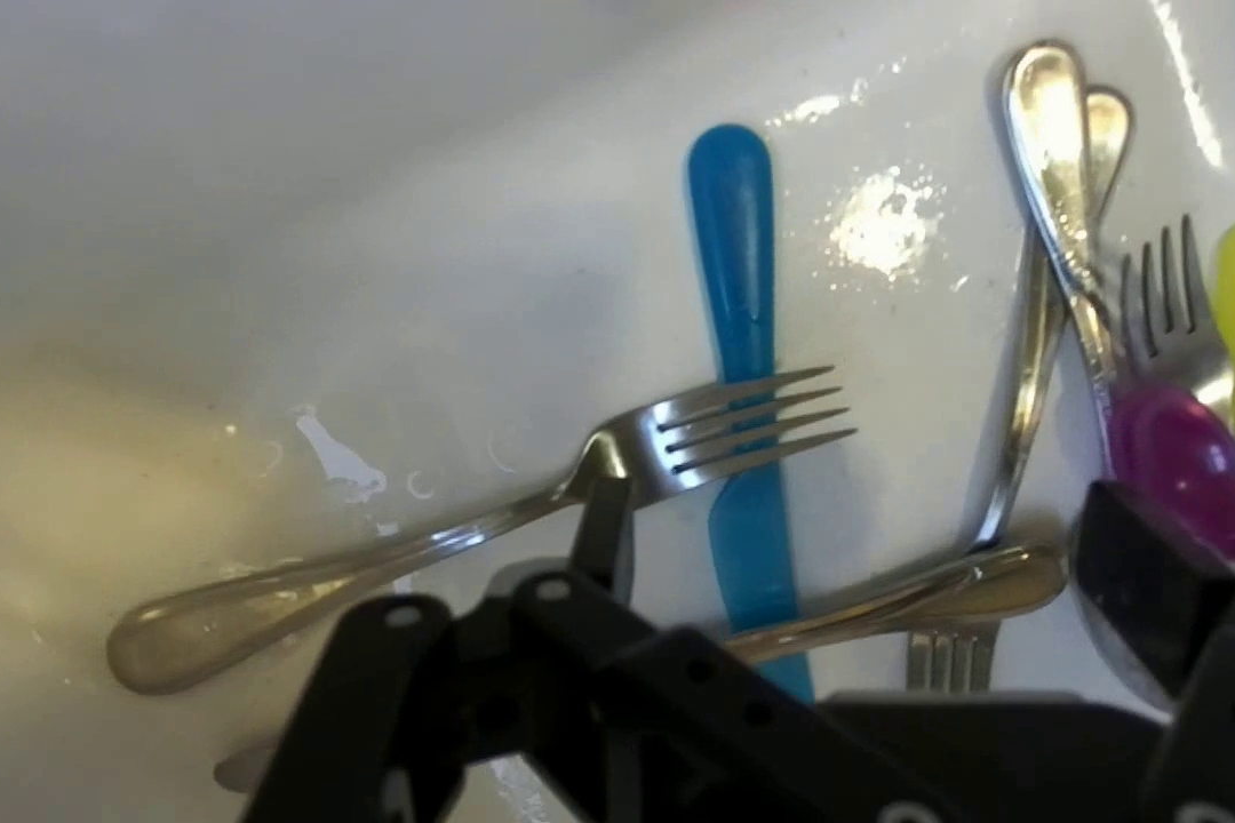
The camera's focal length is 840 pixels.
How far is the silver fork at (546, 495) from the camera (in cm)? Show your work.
Real size ≈ 21.5 cm
Edges: (108, 663), (831, 387)
Size in pixels = √((831 − 108)² + (663 − 387)²) = 774 px
Distance = focal length × real size ÷ size in pixels = 840 × 21.5 ÷ 774 = 23.3 cm
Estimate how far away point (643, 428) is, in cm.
23.7
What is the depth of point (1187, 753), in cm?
7.6
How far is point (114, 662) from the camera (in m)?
0.233
